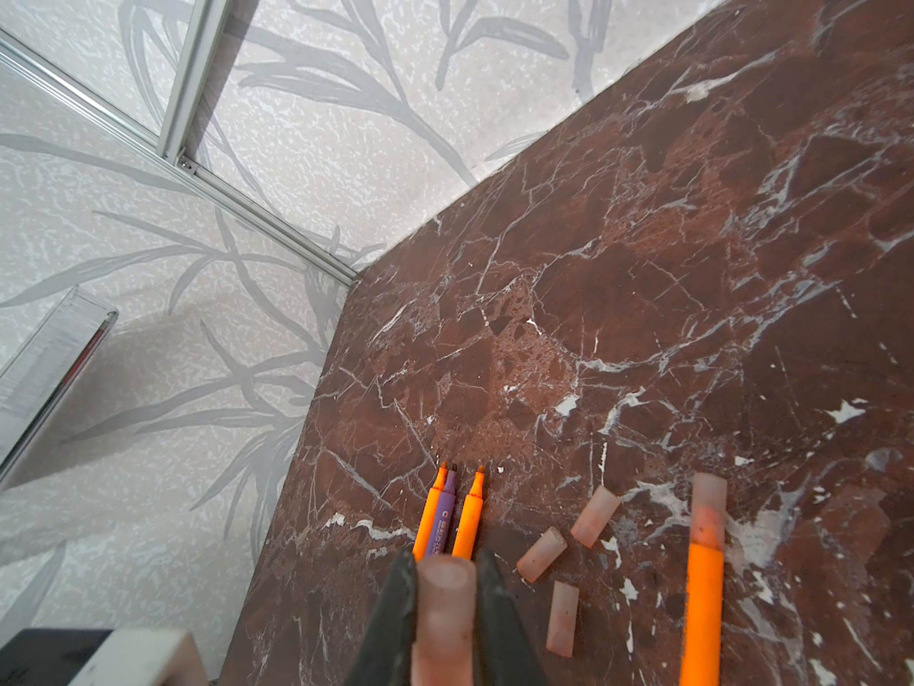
Query: If a radar at the camera scanned the scene, which of the orange pen at pixel x=474, y=501 or the pen cap at pixel x=710, y=487 would give the longer echo delay?
Result: the orange pen
Query: To touch the pen cap at pixel x=710, y=487 and then the purple pen at pixel x=440, y=518, should the gripper travel to the left or right?
Result: left
Query: If I want to set a napkin beside the purple pen at pixel x=440, y=518 on the side facing the pen cap at pixel x=710, y=487, which side of the purple pen at pixel x=440, y=518 is that in the image, left or right?
Result: right
Query: Should the photographer's focus distance for the pen cap at pixel x=710, y=487 be set farther or nearer compared with that for the orange pen at pixel x=474, y=501?
Result: nearer
